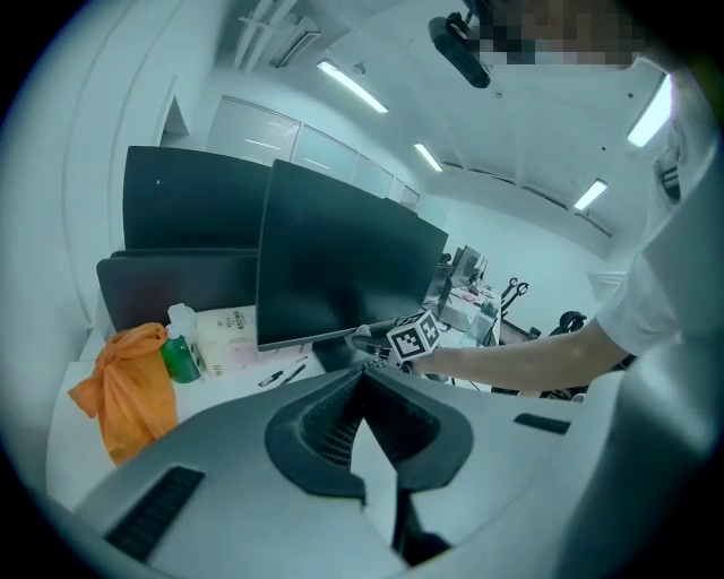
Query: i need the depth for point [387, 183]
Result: 3.493 m
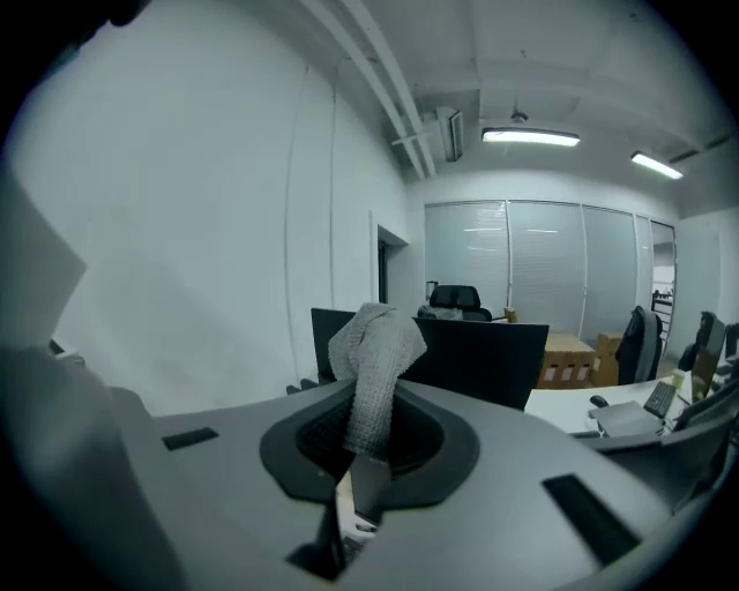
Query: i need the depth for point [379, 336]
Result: 0.103 m
